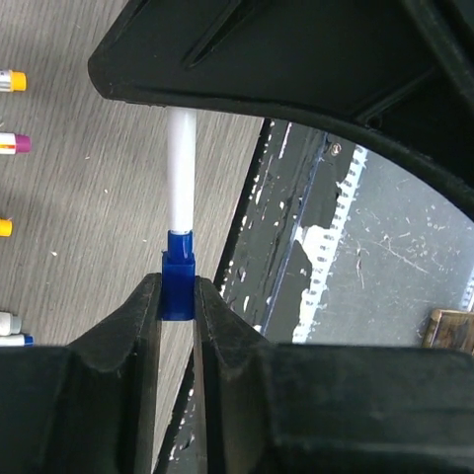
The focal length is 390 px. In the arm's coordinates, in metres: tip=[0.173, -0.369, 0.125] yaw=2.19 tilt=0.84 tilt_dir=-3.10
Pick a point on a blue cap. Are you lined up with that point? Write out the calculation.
Blue cap: at (178, 259)
Spot straight below the gripper: (84, 232)
Gap right in the picture ~ -0.007 m (measured in the arm's xy plane; from this camera angle, the point appears right of the landing spot)
Gap up in the picture ~ 0.014 m (measured in the arm's xy plane; from this camera angle, the point appears below the landing spot)
Picture right, in the arm's axes = (cos(yaw), sin(yaw)) = (cos(2.19), sin(2.19)) = (-0.580, 0.814)
Picture up, in the arm's axes = (-sin(yaw), cos(yaw)) = (-0.814, -0.580)
Move = gap right * picture right + gap up * picture up = -0.007 * (-0.580, 0.814) + 0.014 * (-0.814, -0.580) = (-0.007, -0.014) m
Target = tip + move = (0.173, -0.369) + (-0.007, -0.014) = (0.166, -0.383) m
Length of the move = sqrt((-0.007)**2 + (-0.014)**2) = 0.016 m
Lined up (within 0.02 m)? 0.016 < 0.02, so yes
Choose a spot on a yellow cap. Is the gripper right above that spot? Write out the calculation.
Yellow cap: at (18, 78)
Spot straight below the gripper: (84, 232)
Gap right in the picture ~ -0.035 m
Gap up in the picture ~ 0.085 m
Picture right, in the arm's axes = (cos(yaw), sin(yaw)) = (cos(2.19), sin(2.19)) = (-0.580, 0.814)
Picture up, in the arm's axes = (-sin(yaw), cos(yaw)) = (-0.814, -0.580)
Move = gap right * picture right + gap up * picture up = -0.035 * (-0.580, 0.814) + 0.085 * (-0.814, -0.580) = (-0.049, -0.078) m
Target = tip + move = (0.173, -0.369) + (-0.049, -0.078) = (0.124, -0.447) m
Length of the move = sqrt((-0.049)**2 + (-0.078)**2) = 0.092 m
Lined up (within 0.02 m)? 0.092 >= 0.02, so no
